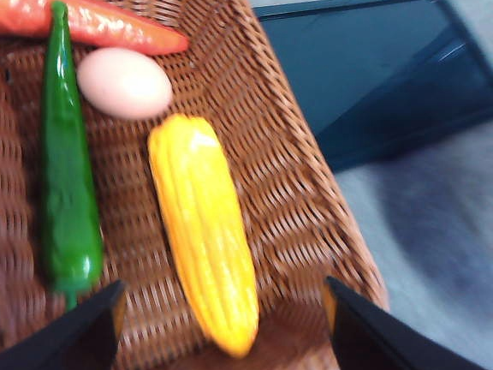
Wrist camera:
### Does the egg at [124, 83] stretch wider than 31 millimetres? Return a boolean.
true

### Estimate the camera's range to the egg at [124, 83]. Give it in millimeters.
Relative to the camera, the egg at [124, 83] sits at a depth of 242 millimetres.

### What's the depth of the green pepper at [68, 178] in this frame in millimeters?
The green pepper at [68, 178] has a depth from the camera of 223 millimetres.

### Estimate depth: the carrot at [108, 24]. Give it in millimeters.
The carrot at [108, 24] appears at a camera distance of 254 millimetres.

